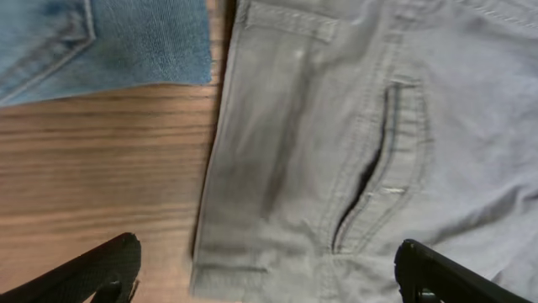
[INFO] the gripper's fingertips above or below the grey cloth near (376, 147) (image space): below
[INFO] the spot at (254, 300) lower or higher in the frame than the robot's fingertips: lower
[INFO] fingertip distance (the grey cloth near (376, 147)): 130 mm
